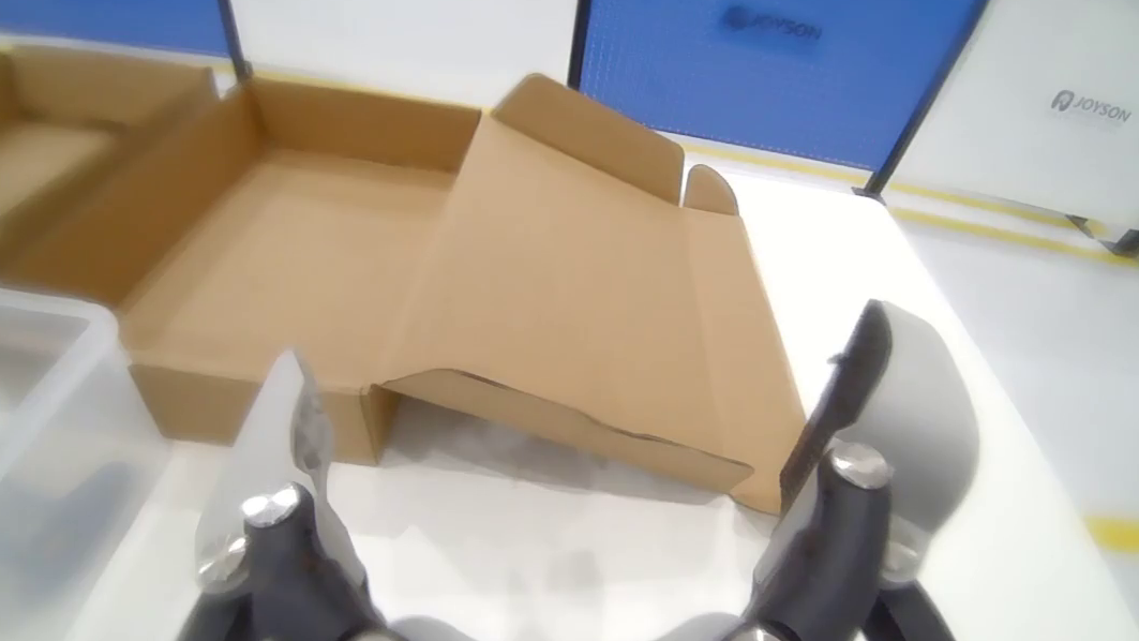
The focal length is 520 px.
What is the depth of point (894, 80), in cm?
219.2
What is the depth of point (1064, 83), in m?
2.161
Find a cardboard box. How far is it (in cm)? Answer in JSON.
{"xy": [519, 263], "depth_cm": 34.5}
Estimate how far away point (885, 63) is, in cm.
214.2
